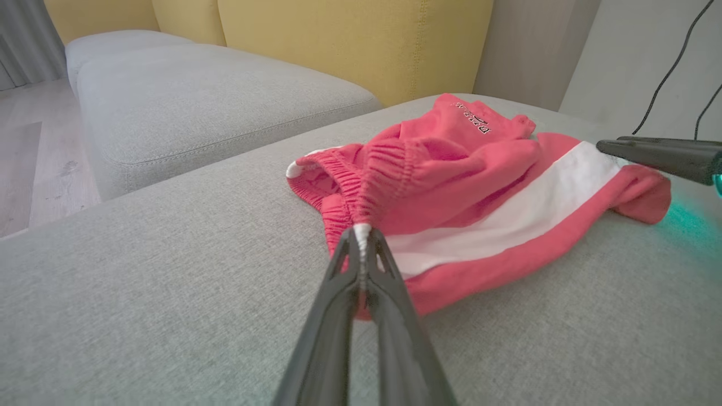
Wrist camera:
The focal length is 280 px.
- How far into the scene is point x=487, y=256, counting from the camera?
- 14.7 centimeters
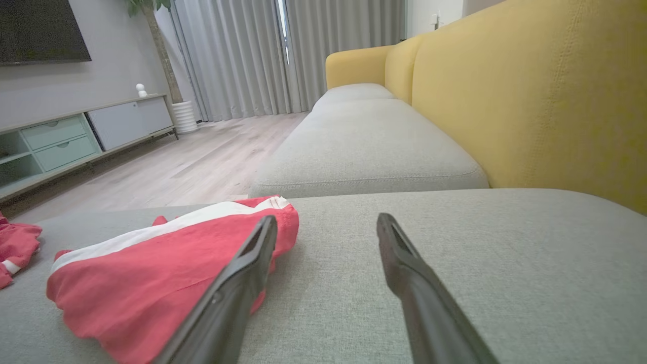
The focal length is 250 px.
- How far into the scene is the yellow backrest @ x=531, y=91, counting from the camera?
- 45.2 centimeters
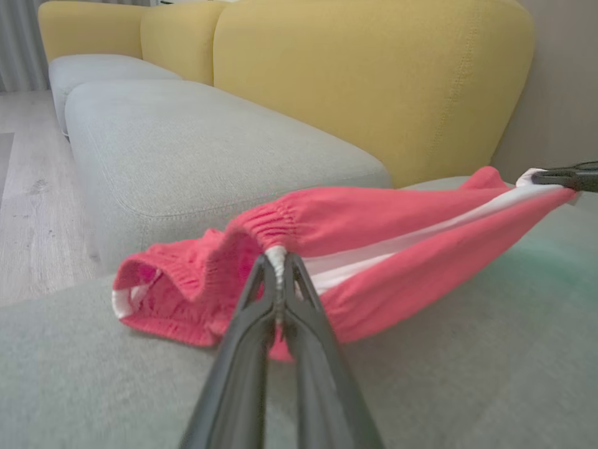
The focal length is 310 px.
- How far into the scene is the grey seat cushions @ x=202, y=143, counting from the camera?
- 56.1 centimeters
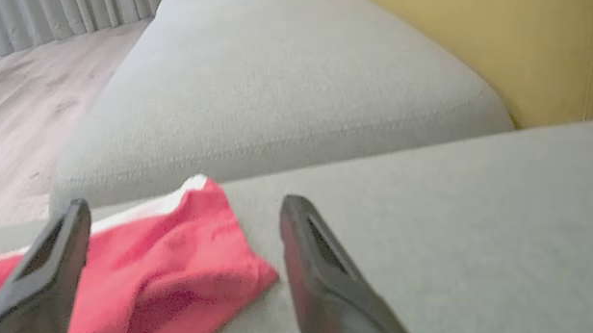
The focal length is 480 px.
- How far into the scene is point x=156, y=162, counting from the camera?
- 54.4 centimeters
